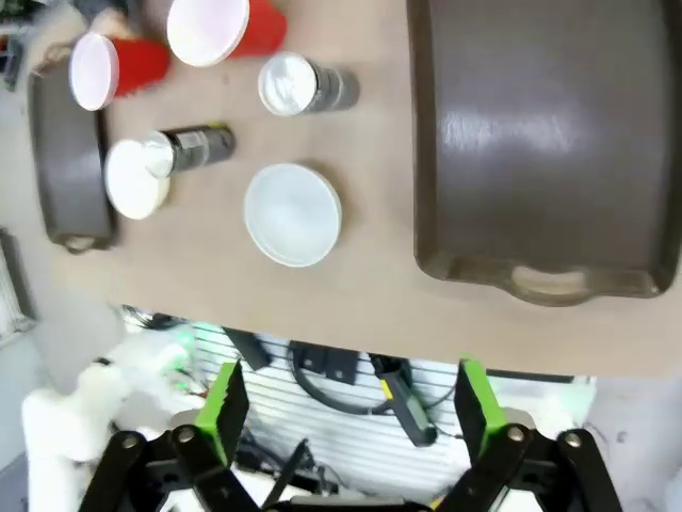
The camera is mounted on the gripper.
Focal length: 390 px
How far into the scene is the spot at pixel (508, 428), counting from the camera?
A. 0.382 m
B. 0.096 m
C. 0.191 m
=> B. 0.096 m
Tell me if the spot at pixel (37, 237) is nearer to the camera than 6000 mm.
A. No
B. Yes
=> B. Yes
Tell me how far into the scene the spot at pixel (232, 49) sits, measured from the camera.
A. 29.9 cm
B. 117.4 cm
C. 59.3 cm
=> A. 29.9 cm
